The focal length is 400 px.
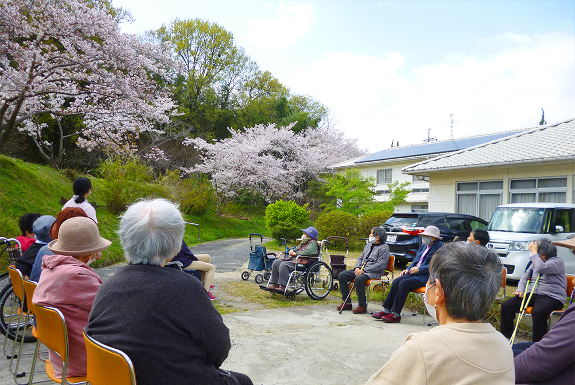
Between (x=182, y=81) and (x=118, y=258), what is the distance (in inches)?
885

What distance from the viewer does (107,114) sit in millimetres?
12984

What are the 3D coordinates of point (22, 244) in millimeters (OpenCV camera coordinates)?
(-3167, 624, 4789)

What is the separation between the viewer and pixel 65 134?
1969cm

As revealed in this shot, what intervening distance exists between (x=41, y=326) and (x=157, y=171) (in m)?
24.8

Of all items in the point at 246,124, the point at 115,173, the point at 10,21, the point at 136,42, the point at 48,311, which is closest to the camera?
the point at 48,311

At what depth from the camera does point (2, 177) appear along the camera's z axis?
37.2 ft

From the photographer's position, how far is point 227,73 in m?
32.5

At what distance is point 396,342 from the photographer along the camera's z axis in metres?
4.88

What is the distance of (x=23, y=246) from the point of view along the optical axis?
480 cm

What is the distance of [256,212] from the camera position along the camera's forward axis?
28.2 meters

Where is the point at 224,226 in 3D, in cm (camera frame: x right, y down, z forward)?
(-346, 187, 2206)

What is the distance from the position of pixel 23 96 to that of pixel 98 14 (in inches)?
112

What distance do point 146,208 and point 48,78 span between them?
11228 millimetres

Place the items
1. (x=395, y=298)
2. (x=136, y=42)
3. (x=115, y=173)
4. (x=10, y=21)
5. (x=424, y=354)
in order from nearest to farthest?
(x=424, y=354) < (x=395, y=298) < (x=10, y=21) < (x=136, y=42) < (x=115, y=173)

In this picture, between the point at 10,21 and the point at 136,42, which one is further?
the point at 136,42

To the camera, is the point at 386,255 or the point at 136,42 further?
the point at 136,42

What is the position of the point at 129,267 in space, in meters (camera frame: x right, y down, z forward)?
(-0.77, 0.36, 1.95)

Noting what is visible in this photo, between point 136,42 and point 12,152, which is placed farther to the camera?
point 12,152

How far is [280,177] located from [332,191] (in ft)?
21.7

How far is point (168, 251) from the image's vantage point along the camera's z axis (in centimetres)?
201

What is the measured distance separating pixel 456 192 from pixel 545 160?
3.10 metres

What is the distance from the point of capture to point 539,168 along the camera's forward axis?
36.8 ft
